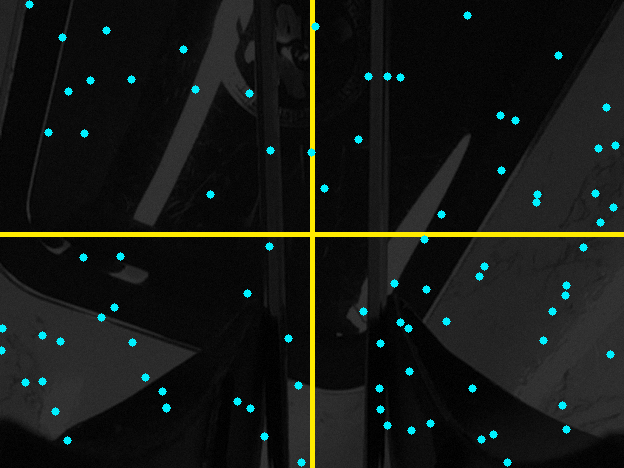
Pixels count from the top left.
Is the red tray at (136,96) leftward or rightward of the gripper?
Left.
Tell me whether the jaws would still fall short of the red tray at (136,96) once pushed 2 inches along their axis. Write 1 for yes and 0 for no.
1
